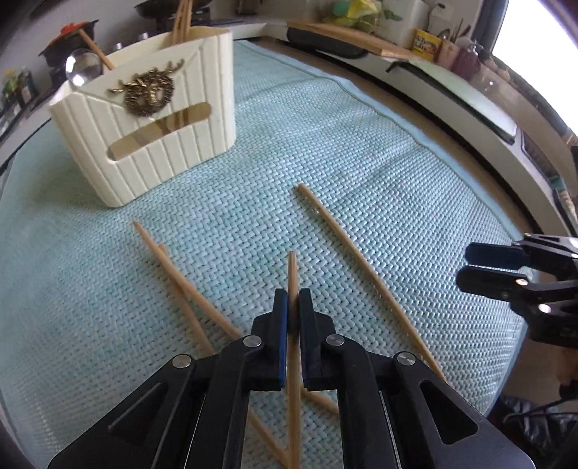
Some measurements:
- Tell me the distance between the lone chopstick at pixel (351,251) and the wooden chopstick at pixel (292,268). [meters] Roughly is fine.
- roughly 0.07 metres
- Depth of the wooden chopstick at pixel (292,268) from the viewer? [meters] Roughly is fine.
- 0.14 metres or so.
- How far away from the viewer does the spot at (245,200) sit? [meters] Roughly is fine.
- 0.20 metres from the camera.
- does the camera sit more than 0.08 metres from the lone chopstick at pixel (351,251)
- Yes.
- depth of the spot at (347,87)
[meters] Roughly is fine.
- 0.35 metres, roughly.
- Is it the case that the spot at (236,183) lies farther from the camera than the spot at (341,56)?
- No.
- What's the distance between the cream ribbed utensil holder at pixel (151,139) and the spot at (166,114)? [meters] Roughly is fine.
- Straight line: 0.03 metres.
